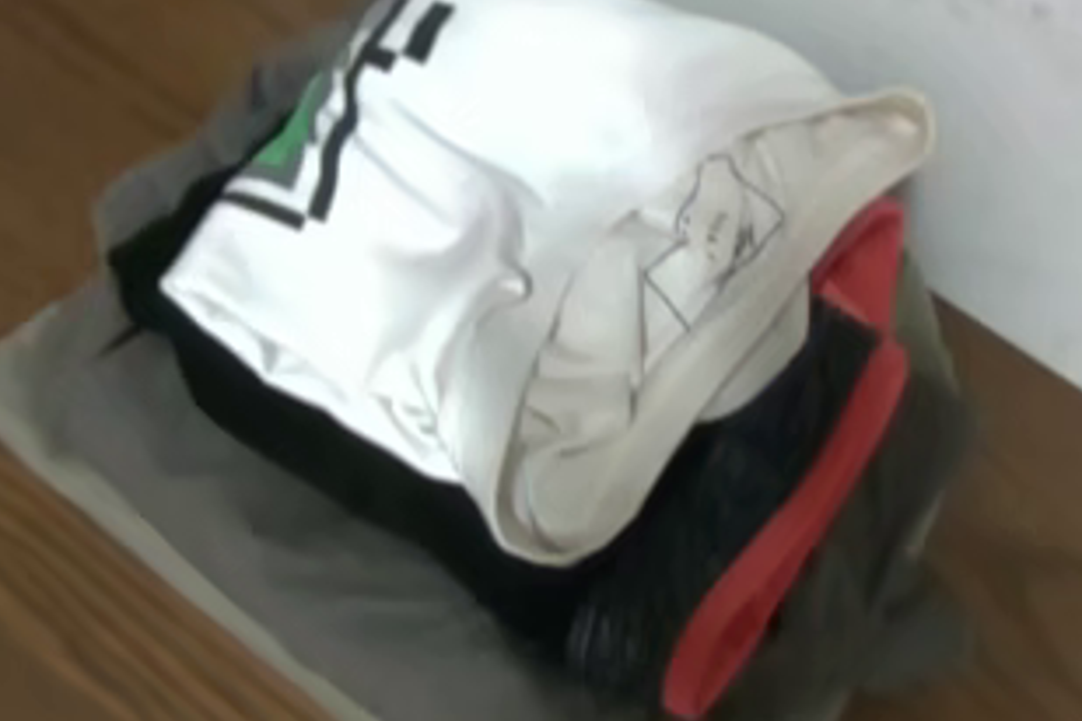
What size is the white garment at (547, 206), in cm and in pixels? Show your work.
Real size ~ 17.8 cm
Edge pixels: (345, 63), (780, 370)
Apparent size = sqrt((780 - 345)**2 + (370 - 63)**2) = 532 px
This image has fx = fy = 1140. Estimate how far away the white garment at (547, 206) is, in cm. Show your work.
Depth = focal length * real size / apparent size = 1140 * 17.8 / 532 = 38.1 cm
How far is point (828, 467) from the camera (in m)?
0.37
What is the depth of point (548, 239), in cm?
37.2
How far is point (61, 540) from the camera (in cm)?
42.0
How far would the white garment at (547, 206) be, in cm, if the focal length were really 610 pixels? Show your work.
Depth = focal length * real size / apparent size = 610 * 17.8 / 532 = 20.4 cm
